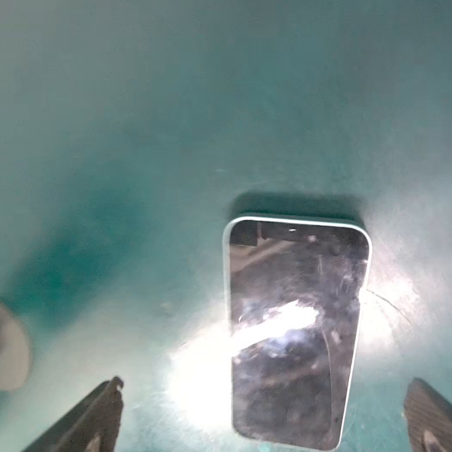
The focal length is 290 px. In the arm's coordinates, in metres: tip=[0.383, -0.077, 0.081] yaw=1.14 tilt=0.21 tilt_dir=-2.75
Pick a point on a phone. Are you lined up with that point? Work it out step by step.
Phone: at (295, 263)
Where the gripper would land: (279, 291)
Offset right in the picture ≈ 0.008 m
Offset up in the picture ≈ 0.016 m
Picture right, in the arm's axes = (cos(yaw), sin(yaw)) = (cos(1.14), sin(1.14)) = (0.418, 0.909)
Picture up, in the arm's axes = (-sin(yaw), cos(yaw)) = (-0.909, 0.418)
Move = offset right × picture right + offset up × picture up = 0.008 × (0.418, 0.909) + 0.016 × (-0.909, 0.418) = (-0.011, 0.014) m
Target = tip + move = (0.383, -0.077) + (-0.011, 0.014) = (0.372, -0.063) m
Distance to move = √((-0.011)² + 0.014²) = 0.018 m
Lined up (within 0.02 m)? 0.018 < 0.02, so yes
